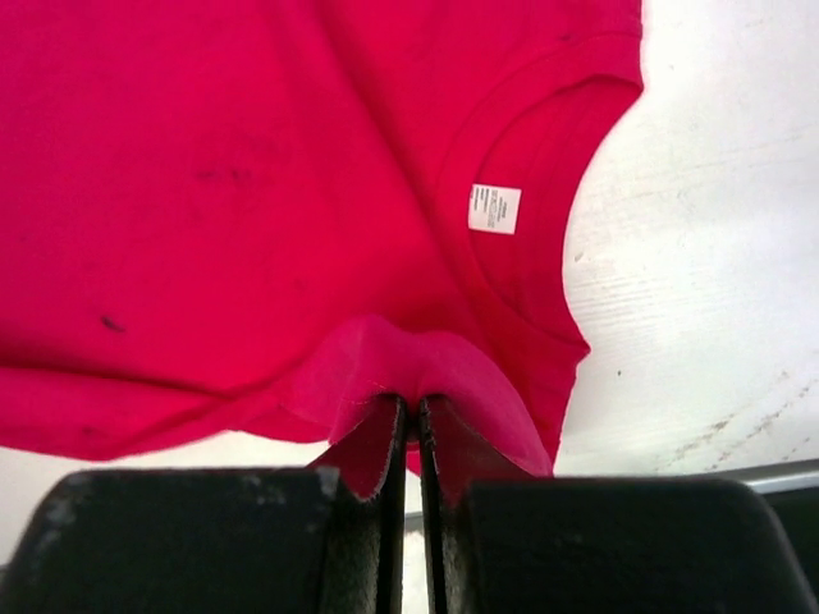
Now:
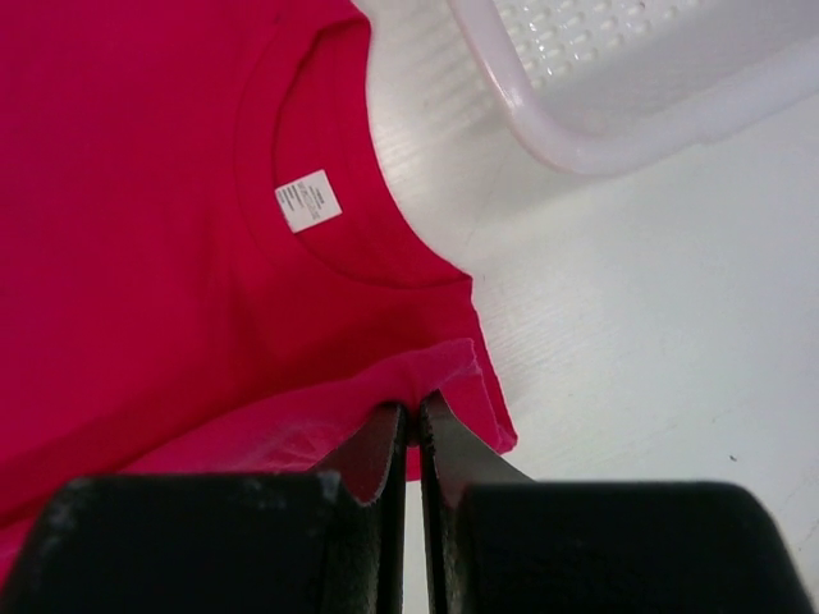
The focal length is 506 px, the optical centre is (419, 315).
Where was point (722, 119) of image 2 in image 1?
out of view
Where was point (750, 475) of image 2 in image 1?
out of view
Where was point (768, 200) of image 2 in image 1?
out of view
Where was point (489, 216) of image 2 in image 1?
out of view
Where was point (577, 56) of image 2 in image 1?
out of view
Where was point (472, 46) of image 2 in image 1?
out of view
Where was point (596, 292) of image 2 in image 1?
out of view
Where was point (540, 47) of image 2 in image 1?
out of view
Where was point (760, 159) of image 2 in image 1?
out of view
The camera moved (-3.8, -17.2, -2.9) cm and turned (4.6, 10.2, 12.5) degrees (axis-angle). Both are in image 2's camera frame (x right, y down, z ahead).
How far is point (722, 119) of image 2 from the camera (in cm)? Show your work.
Match in image 1: out of view, so can't triangulate
Depth ~ 17.5 cm
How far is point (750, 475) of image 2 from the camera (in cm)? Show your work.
Match in image 1: out of view, so can't triangulate
Depth ~ 32.5 cm
